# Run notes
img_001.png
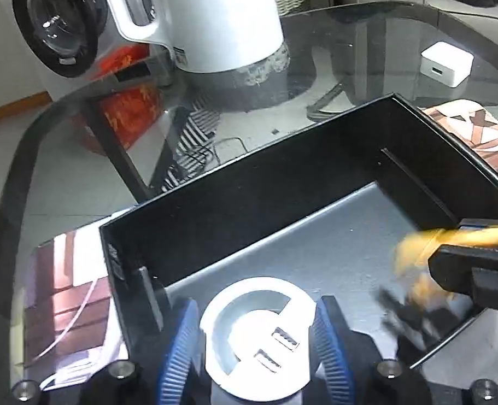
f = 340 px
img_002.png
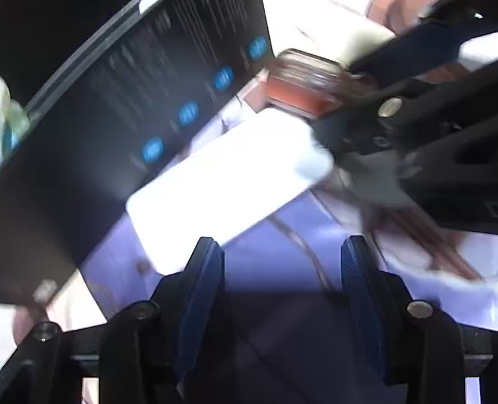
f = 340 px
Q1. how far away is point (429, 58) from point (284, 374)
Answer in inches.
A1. 5in.

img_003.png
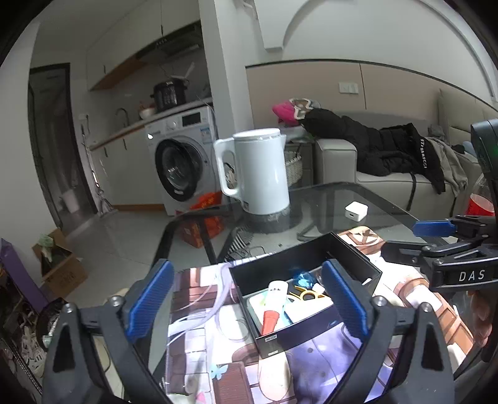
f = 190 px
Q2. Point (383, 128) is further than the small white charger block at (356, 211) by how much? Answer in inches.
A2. 25in.

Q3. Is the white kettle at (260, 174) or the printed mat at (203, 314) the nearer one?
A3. The printed mat.

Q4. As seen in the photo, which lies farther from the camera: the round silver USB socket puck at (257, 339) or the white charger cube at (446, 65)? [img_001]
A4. The white charger cube.

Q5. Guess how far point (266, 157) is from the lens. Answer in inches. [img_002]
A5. 6in.

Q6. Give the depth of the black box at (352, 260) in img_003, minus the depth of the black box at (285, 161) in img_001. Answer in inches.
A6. 3in.

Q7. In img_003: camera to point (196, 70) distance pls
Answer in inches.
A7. 58in.

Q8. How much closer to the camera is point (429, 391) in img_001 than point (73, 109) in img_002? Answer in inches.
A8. 1in.

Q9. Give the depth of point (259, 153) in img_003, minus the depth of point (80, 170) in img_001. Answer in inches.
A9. 6in.

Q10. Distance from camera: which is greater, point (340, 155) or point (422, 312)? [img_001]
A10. Point (340, 155).

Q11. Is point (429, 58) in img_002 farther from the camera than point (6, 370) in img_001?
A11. Nope.

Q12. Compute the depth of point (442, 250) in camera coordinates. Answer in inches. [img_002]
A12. 5in.

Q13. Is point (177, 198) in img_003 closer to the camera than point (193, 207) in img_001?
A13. Nope.

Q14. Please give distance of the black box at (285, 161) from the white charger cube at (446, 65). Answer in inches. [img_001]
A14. 9in.

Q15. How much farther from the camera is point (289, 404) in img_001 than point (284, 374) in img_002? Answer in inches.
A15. 1in.

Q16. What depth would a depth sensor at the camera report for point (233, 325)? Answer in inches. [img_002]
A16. 5in.

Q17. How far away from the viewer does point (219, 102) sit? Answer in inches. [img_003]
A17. 43in.

